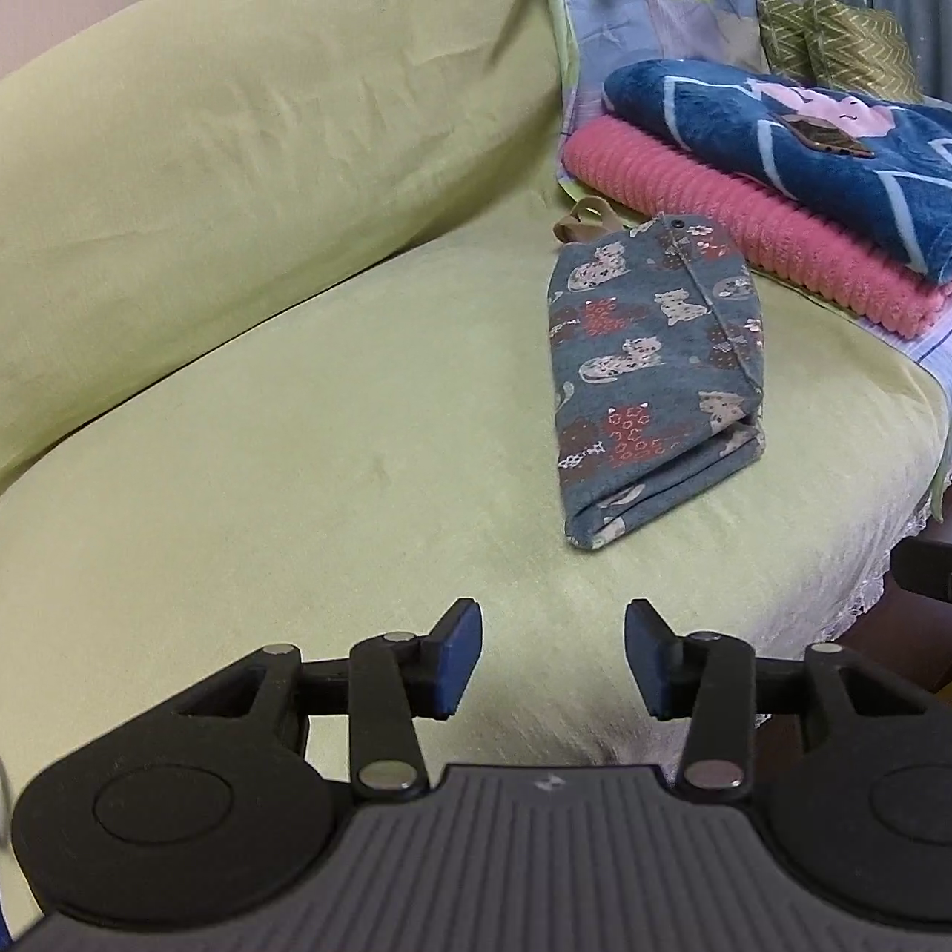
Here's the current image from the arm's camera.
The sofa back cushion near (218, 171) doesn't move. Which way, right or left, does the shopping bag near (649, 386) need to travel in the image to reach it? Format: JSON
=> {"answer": "left"}
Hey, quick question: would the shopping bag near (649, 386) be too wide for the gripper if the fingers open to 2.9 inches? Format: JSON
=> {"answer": true}
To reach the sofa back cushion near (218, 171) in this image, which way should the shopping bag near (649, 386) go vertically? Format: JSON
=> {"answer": "up"}
